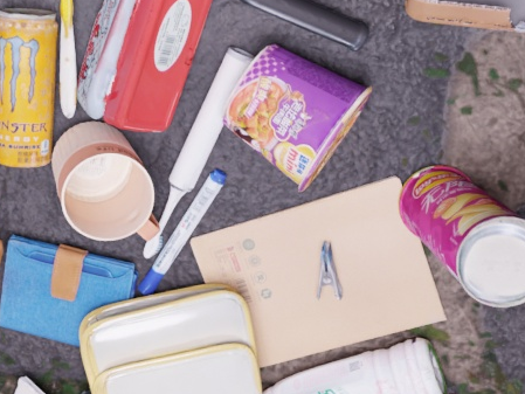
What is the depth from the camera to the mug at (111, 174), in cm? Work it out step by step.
Edge pixels: (103, 122), (104, 242)
Physical size parallel to the image plane ≈ 11.1 cm
Size in pixels = √((104 − 103)² + (242 − 122)²) = 120 px
Focal length ≈ 1070 px
Distance from the camera = focal length × physical size ÷ size in pixels = 1070 × 11.1 ÷ 120 = 99.0 cm
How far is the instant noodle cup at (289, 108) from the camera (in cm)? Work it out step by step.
Edge pixels: (366, 86), (299, 189)
Physical size parallel to the image plane ≈ 10.9 cm
Size in pixels = √((366 − 299)² + (189 − 86)²) = 123 px
Distance from the camera = focal length × physical size ÷ size in pixels = 1070 × 10.9 ÷ 123 = 94.8 cm
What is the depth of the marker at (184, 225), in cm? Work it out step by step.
Edge pixels: (222, 171), (141, 295)
Physical size parallel to the image plane ≈ 14.4 cm
Size in pixels = √((222 − 141)² + (295 − 171)²) = 148 px
Distance from the camera = focal length × physical size ÷ size in pixels = 1070 × 14.4 ÷ 148 = 104.1 cm
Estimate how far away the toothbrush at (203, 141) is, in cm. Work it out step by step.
Edge pixels: (242, 49), (148, 258)
Physical size parallel to the image plane ≈ 21.7 cm
Size in pixels = √((242 − 148)² + (258 − 49)²) = 229 px
Distance from the camera = focal length × physical size ÷ size in pixels = 1070 × 21.7 ÷ 229 = 101.4 cm
